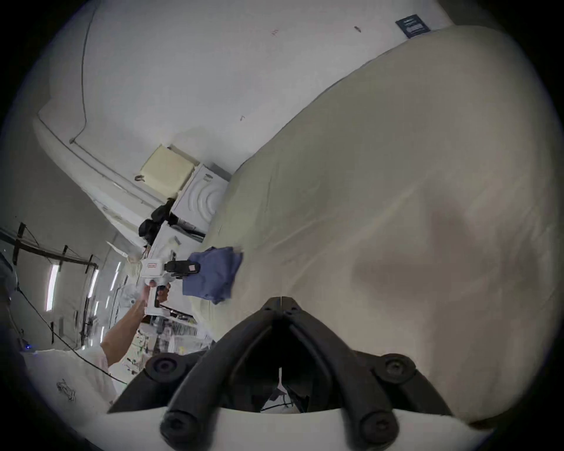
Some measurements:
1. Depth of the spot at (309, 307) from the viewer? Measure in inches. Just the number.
8.4
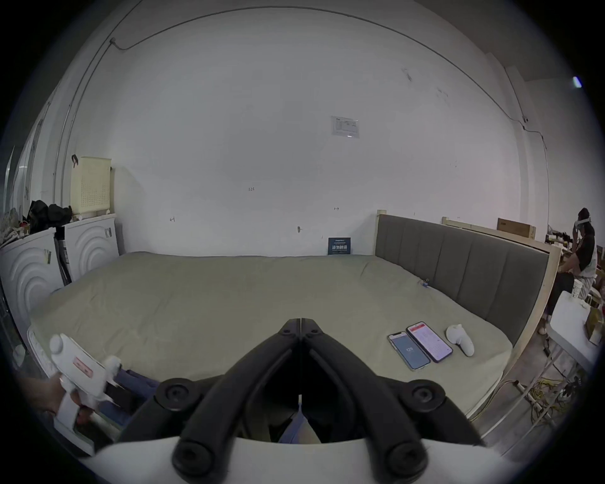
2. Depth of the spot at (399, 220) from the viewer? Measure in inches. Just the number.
38.9
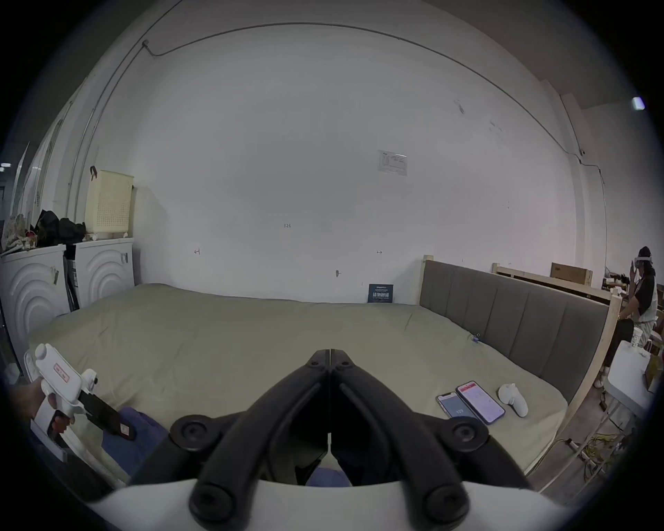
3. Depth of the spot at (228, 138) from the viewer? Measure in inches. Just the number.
41.7
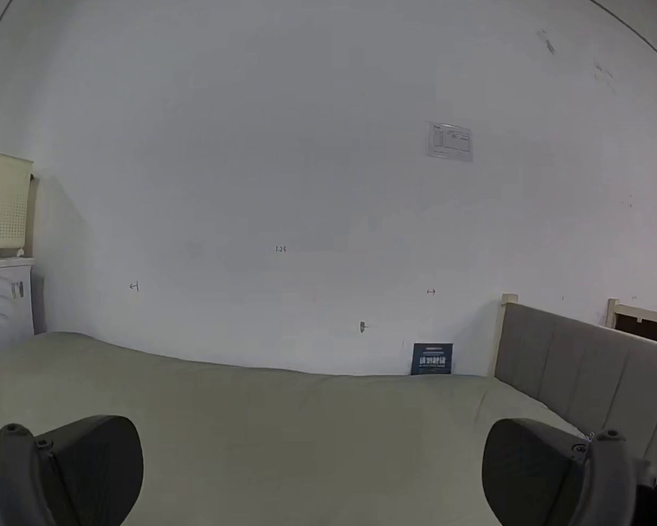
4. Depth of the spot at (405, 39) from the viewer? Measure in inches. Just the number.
45.7
